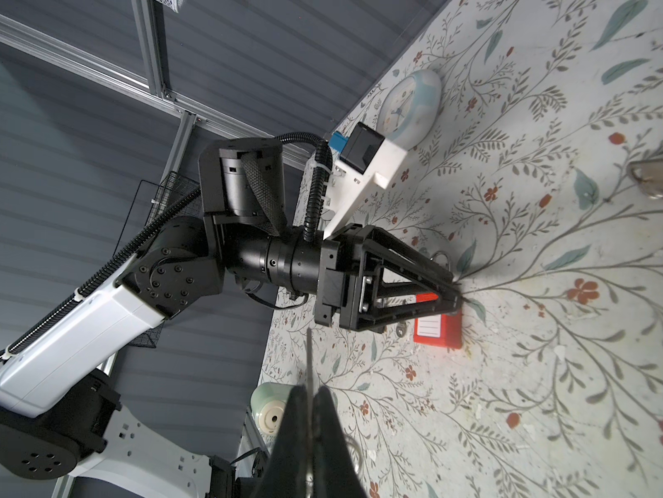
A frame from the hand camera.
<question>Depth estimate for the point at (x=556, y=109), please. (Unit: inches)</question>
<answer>Looks like 9.2in.</answer>
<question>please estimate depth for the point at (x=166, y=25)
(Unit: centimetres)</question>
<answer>56.0cm, roughly.</answer>
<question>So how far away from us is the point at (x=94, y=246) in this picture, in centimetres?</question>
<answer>About 65.8cm.</answer>
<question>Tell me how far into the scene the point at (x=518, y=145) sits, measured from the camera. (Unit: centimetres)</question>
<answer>Estimated at 25.6cm.</answer>
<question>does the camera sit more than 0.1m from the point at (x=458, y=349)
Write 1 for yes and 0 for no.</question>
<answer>1</answer>
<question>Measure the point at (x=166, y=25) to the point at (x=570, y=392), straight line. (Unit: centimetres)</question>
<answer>Close to 81.9cm.</answer>
